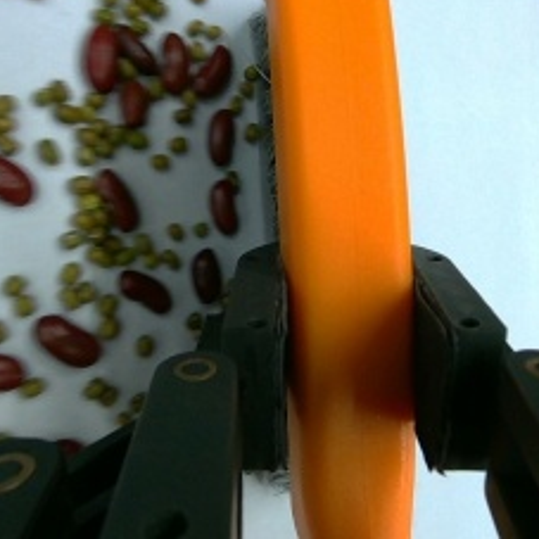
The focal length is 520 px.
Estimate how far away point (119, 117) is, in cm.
12.6
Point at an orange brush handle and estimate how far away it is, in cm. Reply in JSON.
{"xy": [338, 129], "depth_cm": 8.2}
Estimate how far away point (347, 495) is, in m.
0.085
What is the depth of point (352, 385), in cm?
8.4
